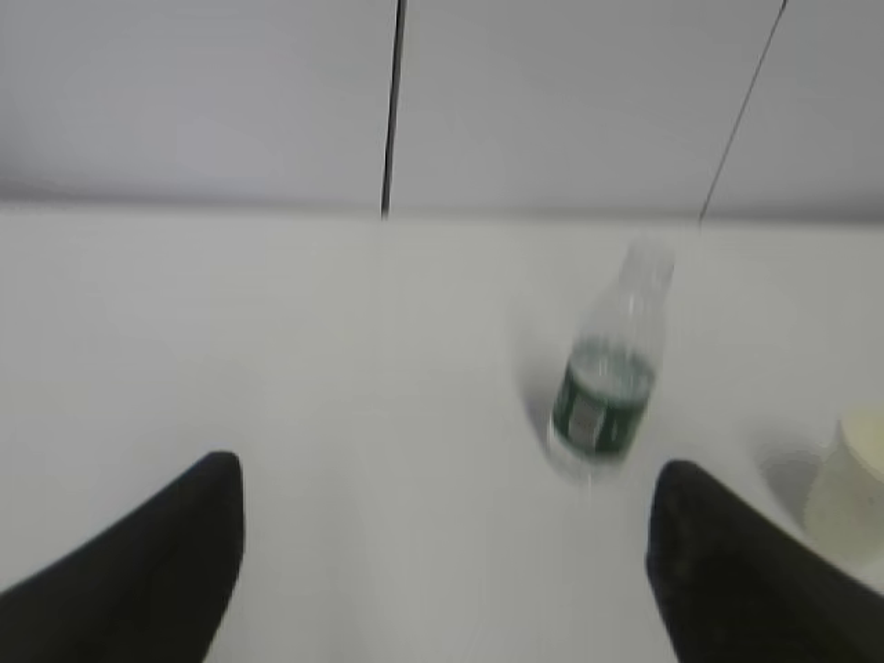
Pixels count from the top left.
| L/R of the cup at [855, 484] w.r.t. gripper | right |
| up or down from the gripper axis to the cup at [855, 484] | down |
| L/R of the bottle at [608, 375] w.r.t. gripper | right |
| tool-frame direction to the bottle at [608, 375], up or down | down |
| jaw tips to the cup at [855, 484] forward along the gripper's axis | 240 millimeters |
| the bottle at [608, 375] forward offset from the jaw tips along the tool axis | 280 millimeters |
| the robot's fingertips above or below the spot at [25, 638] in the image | above |
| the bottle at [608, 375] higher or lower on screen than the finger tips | higher |
